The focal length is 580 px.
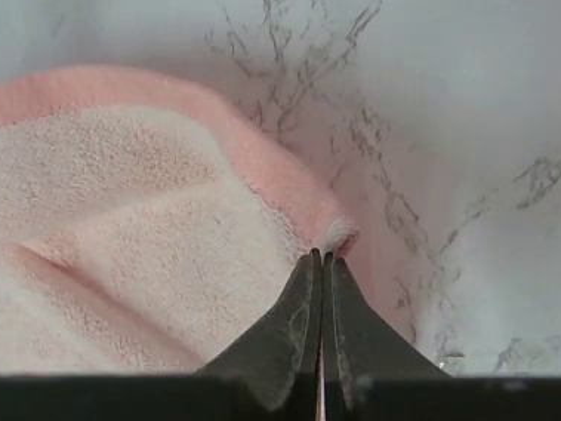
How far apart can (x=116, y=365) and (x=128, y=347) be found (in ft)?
0.03

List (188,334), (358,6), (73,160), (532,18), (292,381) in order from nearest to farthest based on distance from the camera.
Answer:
(292,381)
(532,18)
(358,6)
(73,160)
(188,334)

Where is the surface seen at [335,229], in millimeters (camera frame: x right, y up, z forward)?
(16, -5, 163)

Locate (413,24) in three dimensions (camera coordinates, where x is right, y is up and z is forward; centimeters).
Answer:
(4.7, 6.5, 19.7)

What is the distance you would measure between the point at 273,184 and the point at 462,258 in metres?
0.07

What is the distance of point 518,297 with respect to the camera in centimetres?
19.0

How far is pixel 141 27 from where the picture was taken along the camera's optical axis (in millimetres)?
251

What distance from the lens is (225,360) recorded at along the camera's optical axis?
86 millimetres

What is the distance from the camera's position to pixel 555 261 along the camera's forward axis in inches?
7.22

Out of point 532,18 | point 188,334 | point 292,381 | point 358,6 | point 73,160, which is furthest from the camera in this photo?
point 188,334

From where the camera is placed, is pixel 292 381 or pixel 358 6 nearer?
pixel 292 381

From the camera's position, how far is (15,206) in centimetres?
23.6

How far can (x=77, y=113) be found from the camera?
0.22 metres

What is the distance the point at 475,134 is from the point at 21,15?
0.727 ft

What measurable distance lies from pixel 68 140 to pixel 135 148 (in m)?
0.03

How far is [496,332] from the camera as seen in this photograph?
19.5 cm

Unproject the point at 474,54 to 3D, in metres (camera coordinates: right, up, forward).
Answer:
(0.065, 0.053, 0.189)

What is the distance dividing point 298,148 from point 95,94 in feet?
0.25

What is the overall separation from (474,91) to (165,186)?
0.398 feet

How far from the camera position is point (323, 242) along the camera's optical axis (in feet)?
0.54

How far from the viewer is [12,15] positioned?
0.29 metres

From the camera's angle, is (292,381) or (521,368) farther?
(521,368)
